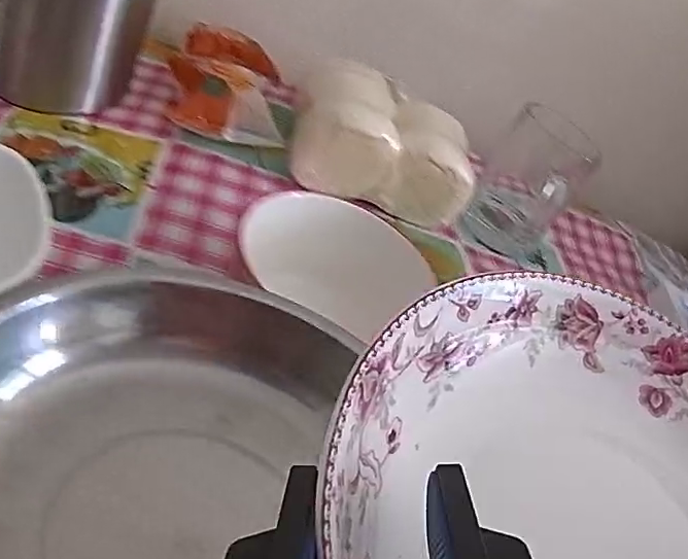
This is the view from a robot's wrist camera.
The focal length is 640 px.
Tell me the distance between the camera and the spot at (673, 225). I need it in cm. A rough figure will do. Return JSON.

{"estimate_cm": 78}

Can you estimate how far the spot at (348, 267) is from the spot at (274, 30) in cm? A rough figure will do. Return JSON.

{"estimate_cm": 34}

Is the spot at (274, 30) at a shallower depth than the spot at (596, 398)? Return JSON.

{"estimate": false}

